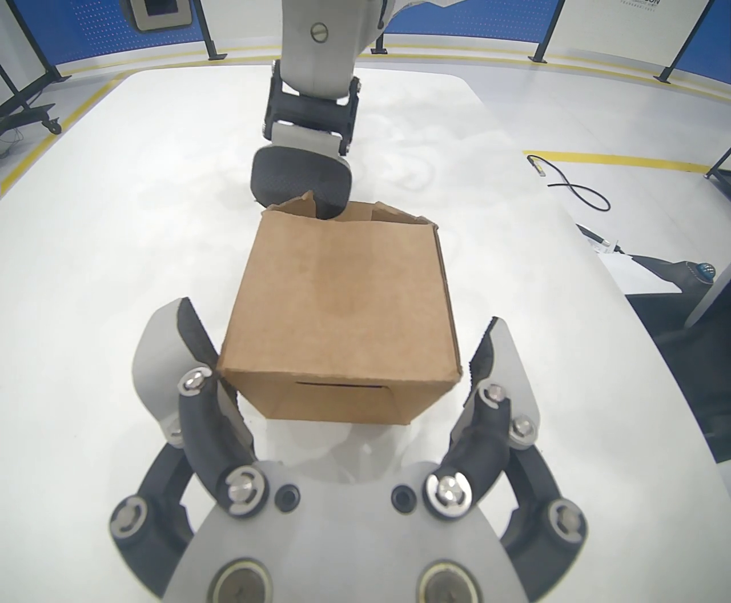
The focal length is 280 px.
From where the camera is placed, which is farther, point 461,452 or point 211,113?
point 211,113

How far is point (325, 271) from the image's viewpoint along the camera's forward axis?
109 millimetres

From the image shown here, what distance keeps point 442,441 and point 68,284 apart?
11.38 inches

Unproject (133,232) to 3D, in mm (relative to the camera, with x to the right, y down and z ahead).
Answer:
(-188, -65, 230)

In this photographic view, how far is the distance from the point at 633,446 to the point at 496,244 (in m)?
0.172

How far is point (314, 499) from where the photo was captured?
0.184 feet

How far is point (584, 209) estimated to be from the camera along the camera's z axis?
1.227 metres

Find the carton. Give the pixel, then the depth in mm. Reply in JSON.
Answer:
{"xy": [342, 297], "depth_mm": 103}

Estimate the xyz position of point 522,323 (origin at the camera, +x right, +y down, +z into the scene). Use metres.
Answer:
(0.127, 0.012, 0.197)

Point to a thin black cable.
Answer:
[570,186]

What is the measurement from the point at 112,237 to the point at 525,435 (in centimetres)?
31.0

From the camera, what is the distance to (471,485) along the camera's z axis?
6.2cm

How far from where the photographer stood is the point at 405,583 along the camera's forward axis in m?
0.045

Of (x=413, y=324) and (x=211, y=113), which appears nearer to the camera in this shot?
(x=413, y=324)

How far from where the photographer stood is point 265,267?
0.364ft

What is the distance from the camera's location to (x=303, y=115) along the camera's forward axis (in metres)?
0.149

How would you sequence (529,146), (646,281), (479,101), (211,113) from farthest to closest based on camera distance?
1. (529,146)
2. (646,281)
3. (479,101)
4. (211,113)

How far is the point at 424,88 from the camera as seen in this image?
43.3 cm

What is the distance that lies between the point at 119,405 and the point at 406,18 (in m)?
3.394
